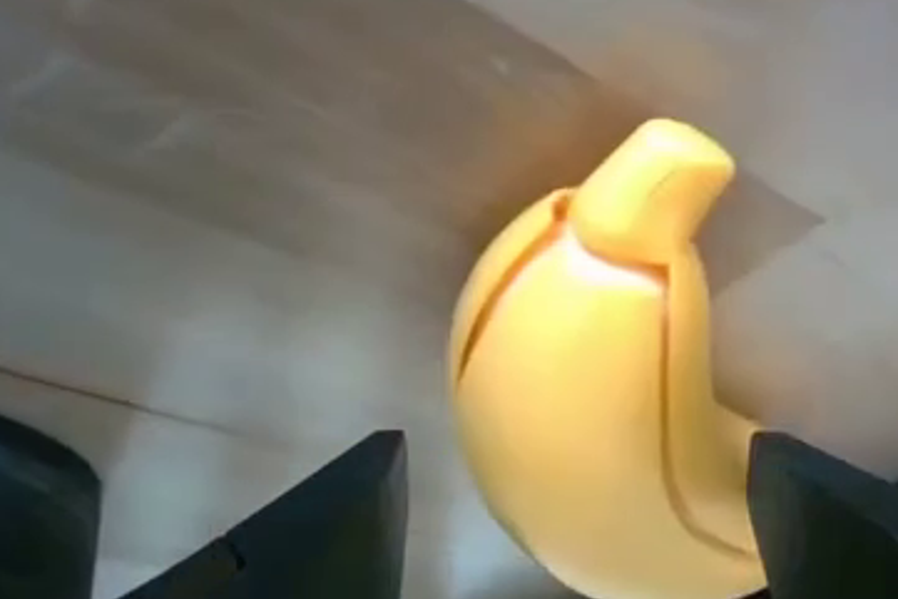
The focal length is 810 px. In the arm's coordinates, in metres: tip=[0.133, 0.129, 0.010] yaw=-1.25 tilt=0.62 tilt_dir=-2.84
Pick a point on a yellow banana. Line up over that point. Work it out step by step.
Yellow banana: at (603, 416)
Spot straight below the gripper: (603, 470)
Gap right in the picture ≈ -0.002 m
Gap up in the picture ≈ 0.014 m
Picture right, in the arm's axes = (cos(yaw), sin(yaw)) = (cos(-1.25), sin(-1.25)) = (0.315, -0.949)
Picture up, in the arm's axes = (-sin(yaw), cos(yaw)) = (0.949, 0.315)
Move = gap right × picture right + gap up × picture up = -0.002 × (0.315, -0.949) + 0.014 × (0.949, 0.315) = (0.013, 0.006) m
Target = tip + move = (0.133, 0.129) + (0.013, 0.006) = (0.146, 0.135) m
Length of the move = √(0.013² + 0.006²) = 0.014 m
Lined up before the move (within 0.02 m)? 0.014 < 0.02, so yes
